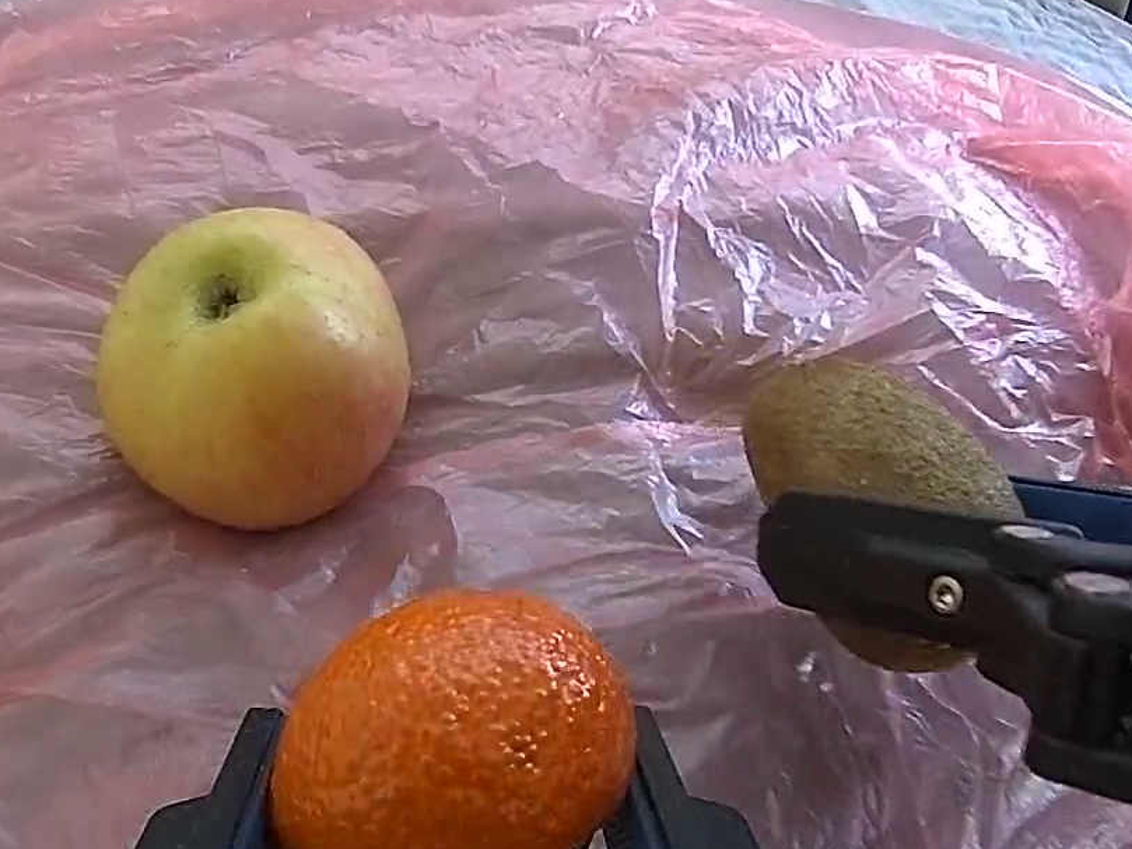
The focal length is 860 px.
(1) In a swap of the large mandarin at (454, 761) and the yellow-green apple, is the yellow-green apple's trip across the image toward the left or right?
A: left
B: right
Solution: B
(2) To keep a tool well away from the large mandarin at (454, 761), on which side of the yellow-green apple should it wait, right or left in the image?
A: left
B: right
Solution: A
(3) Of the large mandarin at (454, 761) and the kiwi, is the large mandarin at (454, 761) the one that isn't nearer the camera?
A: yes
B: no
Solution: B
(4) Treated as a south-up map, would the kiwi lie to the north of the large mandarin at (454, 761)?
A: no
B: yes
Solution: A
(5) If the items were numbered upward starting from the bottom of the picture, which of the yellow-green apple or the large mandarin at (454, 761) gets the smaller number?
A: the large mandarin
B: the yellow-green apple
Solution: A
